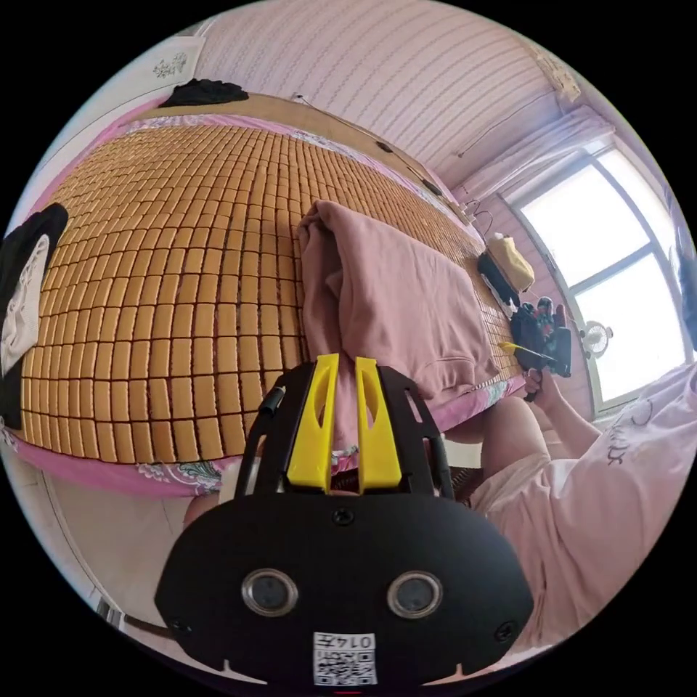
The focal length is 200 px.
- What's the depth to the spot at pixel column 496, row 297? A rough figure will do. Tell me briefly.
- About 70 cm.
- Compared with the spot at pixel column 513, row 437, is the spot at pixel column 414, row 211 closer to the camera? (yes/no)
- No.
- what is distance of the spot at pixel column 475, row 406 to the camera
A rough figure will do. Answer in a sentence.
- The camera is 40 cm from the spot at pixel column 475, row 406.
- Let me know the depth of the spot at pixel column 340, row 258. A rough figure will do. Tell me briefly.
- Roughly 25 cm from the viewpoint.
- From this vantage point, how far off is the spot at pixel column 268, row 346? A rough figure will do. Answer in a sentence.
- It's about 20 cm away.
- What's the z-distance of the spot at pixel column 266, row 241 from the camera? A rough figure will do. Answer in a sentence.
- It's 23 cm away.
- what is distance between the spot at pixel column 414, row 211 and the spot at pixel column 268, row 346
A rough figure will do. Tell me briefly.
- Roughly 65 cm.
